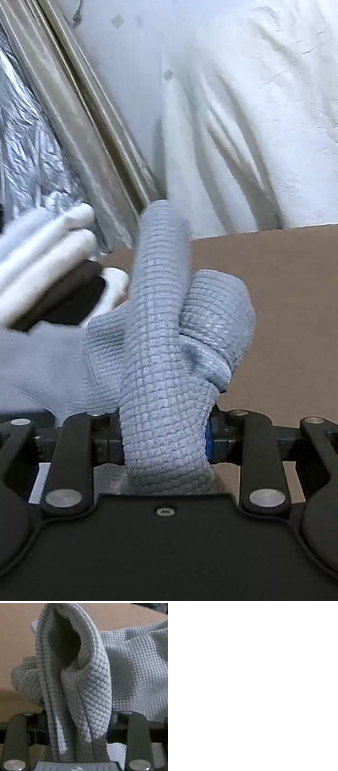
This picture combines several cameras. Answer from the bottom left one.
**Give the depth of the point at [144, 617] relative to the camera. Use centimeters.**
68.7 centimeters or so.

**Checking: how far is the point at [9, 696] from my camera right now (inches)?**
Estimated at 11.5 inches.

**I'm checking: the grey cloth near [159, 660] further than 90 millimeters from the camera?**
Yep.

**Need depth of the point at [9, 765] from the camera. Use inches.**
Somewhere near 2.5 inches.

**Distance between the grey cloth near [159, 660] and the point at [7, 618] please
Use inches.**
It comes to 14.8 inches.

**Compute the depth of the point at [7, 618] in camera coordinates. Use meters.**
It's roughly 0.433 meters from the lens.

